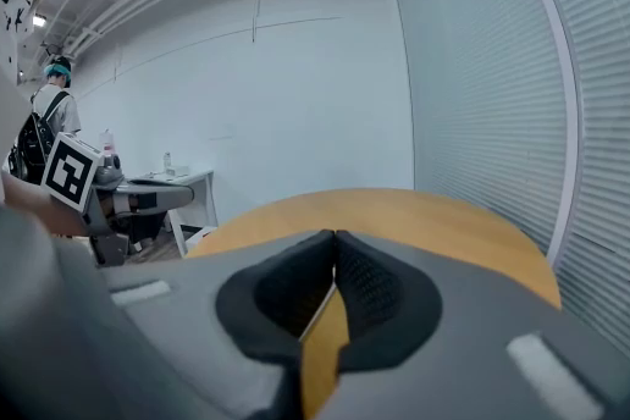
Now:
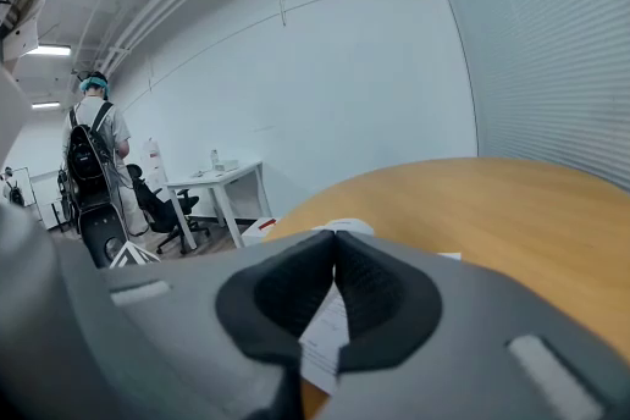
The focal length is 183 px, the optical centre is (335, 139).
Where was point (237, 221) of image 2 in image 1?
[183, 227]
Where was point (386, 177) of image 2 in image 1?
[316, 201]
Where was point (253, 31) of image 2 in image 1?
[223, 41]
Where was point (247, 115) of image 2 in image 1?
[204, 123]
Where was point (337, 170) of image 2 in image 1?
[285, 187]
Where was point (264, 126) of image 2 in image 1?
[219, 136]
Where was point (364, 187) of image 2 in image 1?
[294, 208]
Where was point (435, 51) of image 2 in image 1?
[388, 87]
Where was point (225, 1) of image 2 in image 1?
[203, 6]
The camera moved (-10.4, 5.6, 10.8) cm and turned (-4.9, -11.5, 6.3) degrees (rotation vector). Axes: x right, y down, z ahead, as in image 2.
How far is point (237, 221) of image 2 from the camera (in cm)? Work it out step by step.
Match in image 1: (183, 227)
Lens distortion: too large to triangulate
Estimated depth ≈ 201.8 cm
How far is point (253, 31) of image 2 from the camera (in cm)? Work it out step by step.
Match in image 1: (223, 41)
Lens distortion: too large to triangulate
Estimated depth ≈ 166.2 cm
